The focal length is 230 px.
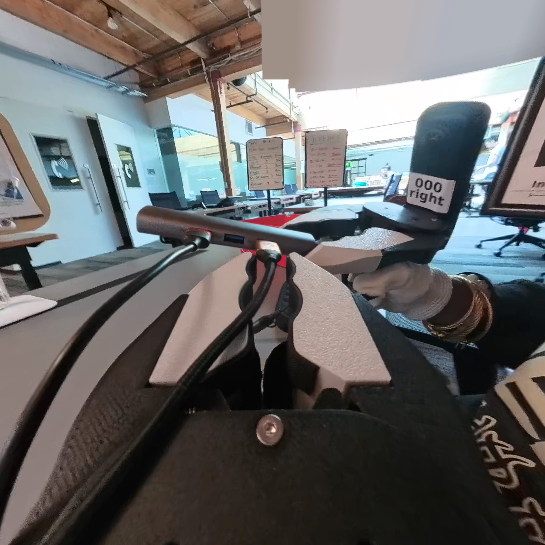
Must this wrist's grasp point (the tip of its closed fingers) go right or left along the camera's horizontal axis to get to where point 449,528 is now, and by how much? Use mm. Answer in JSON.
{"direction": "right", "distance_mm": 30}

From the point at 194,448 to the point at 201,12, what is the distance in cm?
520.4

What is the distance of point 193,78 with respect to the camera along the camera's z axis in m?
4.365

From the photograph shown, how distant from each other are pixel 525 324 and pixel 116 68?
6346mm

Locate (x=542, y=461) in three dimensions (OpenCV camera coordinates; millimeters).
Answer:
(165, 116, 140)

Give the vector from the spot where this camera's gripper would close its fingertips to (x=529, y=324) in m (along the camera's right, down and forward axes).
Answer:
(0.258, 0.062, 0.085)

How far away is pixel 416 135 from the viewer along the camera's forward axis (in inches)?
7.26

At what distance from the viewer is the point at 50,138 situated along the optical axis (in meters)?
3.620

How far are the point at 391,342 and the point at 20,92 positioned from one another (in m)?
5.530

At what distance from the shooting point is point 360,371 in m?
0.065

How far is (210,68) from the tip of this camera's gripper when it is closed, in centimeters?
542.9

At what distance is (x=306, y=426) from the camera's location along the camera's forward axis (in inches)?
1.96

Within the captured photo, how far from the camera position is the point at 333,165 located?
56.39 inches

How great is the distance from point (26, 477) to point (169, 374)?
207 mm

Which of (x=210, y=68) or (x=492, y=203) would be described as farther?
(x=210, y=68)

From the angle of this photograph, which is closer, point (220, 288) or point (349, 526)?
point (349, 526)

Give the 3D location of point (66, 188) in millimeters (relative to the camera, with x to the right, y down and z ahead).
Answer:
(-3470, -1418, 3852)

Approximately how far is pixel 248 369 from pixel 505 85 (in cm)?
653.3

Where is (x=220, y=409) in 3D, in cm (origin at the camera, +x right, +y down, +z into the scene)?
(-1.3, 3.4, 5.6)

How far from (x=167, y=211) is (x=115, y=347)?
0.264 metres

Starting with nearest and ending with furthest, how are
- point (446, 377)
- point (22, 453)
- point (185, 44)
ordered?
point (22, 453)
point (446, 377)
point (185, 44)

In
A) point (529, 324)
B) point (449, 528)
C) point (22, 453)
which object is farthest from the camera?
point (529, 324)

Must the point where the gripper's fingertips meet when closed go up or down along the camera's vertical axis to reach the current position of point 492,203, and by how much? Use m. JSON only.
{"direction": "up", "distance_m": 0.123}

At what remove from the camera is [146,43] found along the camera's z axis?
155.26 inches

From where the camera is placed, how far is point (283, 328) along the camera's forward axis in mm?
305

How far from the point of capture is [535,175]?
15.74 inches

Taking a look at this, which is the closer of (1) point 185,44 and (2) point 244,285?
(2) point 244,285
